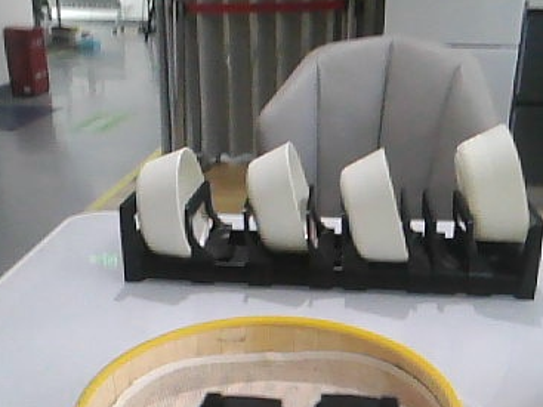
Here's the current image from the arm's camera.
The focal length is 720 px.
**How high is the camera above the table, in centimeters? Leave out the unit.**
29.4

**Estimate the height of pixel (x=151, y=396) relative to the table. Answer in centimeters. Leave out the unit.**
3.1

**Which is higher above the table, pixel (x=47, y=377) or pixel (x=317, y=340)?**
pixel (x=317, y=340)

